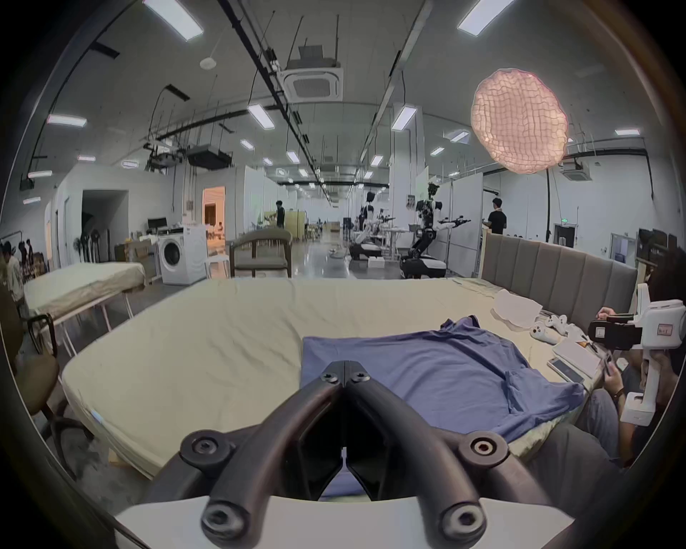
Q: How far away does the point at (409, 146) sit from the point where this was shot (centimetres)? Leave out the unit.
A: 563.7
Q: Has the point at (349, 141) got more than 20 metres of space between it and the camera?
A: No
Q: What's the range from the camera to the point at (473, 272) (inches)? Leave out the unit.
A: 111.1
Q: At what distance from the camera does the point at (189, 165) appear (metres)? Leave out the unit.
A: 5.570
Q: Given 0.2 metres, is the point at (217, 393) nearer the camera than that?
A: No
